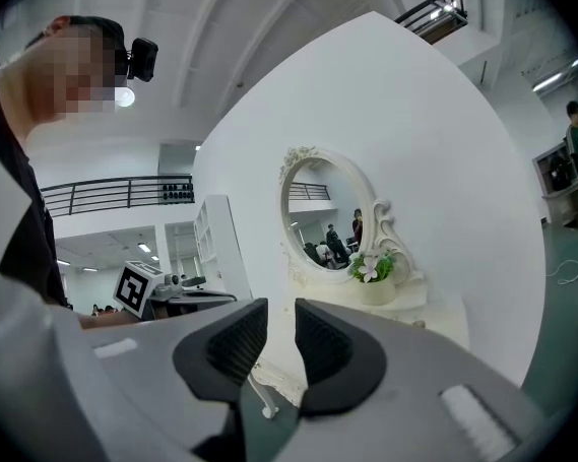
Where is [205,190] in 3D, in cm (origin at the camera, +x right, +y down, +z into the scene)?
(-139.9, -67.8, 231.9)

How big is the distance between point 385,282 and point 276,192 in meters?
0.781

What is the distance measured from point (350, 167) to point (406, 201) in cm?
24.6

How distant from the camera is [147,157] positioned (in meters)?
2.963

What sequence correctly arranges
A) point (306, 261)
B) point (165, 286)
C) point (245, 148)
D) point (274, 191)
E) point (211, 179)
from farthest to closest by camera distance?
point (211, 179)
point (245, 148)
point (274, 191)
point (306, 261)
point (165, 286)

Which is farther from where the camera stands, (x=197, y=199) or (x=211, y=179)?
(x=197, y=199)

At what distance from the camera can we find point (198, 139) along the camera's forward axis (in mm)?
3755

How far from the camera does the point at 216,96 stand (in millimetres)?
3309

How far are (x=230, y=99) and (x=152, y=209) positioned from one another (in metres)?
3.799

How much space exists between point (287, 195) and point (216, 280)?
4.195 feet

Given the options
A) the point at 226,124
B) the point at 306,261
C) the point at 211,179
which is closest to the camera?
the point at 306,261

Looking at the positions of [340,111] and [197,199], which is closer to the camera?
[340,111]

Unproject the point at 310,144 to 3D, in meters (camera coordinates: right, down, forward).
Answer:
(0.107, -0.419, 0.680)

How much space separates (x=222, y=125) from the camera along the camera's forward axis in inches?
60.13

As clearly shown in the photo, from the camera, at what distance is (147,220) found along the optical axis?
98.03 inches

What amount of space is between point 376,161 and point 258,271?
3.823 feet

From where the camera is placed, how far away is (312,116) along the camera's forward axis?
675mm

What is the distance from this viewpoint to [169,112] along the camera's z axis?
3029 millimetres

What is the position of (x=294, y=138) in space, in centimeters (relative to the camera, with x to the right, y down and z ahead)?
(3.3, -52.6, 79.0)

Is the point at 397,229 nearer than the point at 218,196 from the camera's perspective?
Yes

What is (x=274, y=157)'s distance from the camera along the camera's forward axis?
3.072 feet

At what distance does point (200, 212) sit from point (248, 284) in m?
1.029

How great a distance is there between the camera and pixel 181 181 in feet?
10.867
